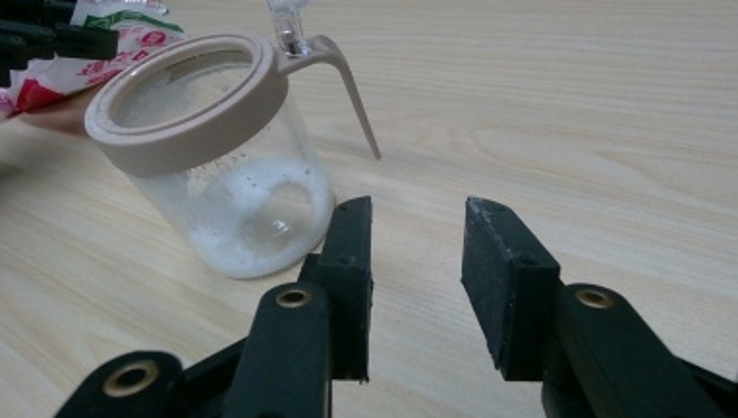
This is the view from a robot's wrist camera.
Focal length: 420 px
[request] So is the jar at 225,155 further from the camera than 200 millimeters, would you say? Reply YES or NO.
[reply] NO
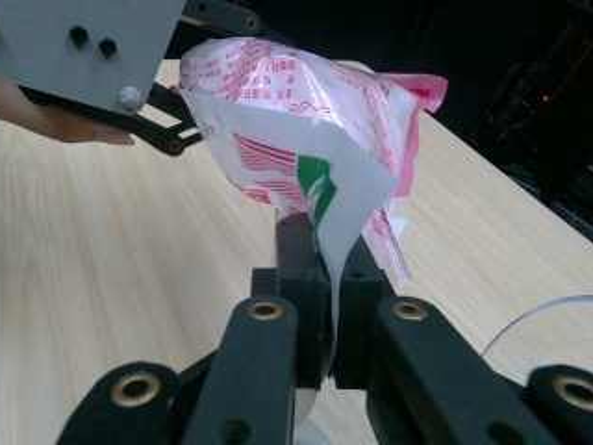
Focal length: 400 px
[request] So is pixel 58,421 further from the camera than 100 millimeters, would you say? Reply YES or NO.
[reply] YES
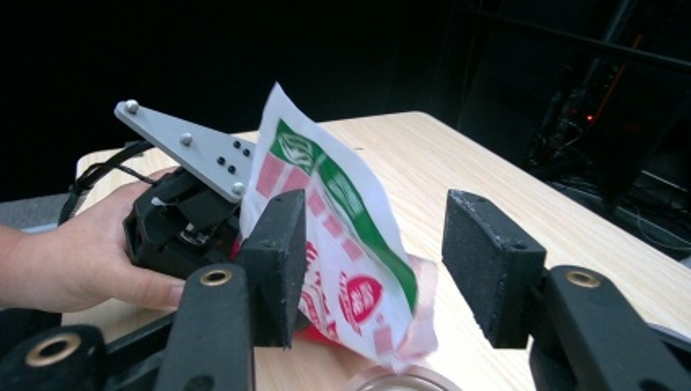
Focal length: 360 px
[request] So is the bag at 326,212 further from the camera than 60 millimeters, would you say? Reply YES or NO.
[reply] YES
